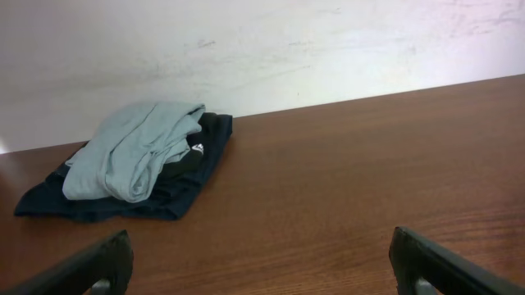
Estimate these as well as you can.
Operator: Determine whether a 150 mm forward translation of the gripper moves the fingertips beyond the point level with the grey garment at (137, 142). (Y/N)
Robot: N
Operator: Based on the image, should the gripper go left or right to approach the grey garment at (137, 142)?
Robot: left
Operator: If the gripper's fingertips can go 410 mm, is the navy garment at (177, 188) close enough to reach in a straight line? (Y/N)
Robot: Y
